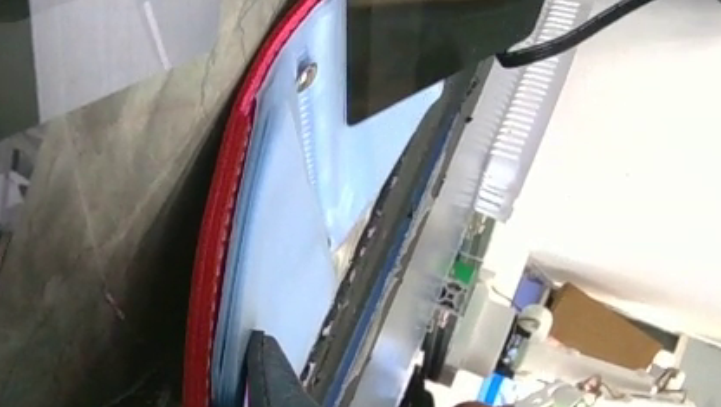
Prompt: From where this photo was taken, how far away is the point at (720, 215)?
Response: The camera is 68.1 in from the point at (720, 215).

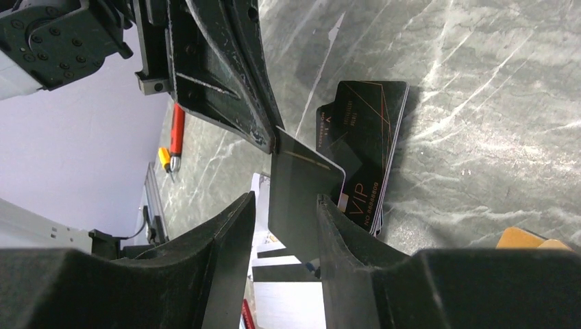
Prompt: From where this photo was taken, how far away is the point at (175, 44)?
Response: The camera is 7.0 in from the point at (175, 44).

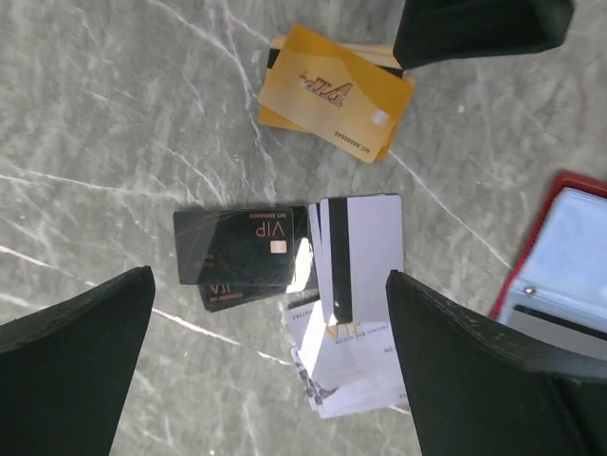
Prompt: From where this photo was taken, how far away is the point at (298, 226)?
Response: The camera is 11.1 in from the point at (298, 226).

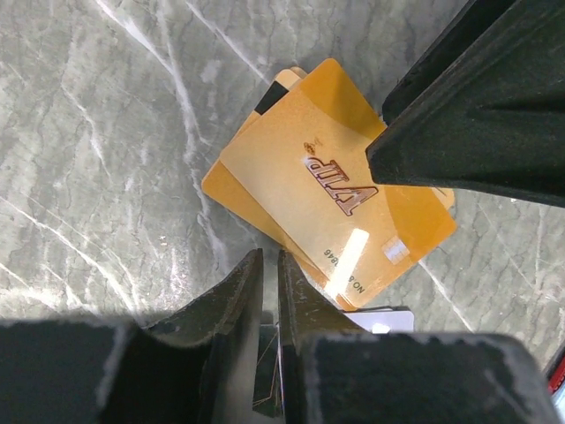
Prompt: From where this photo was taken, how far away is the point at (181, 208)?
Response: The camera is 5.9 in from the point at (181, 208).

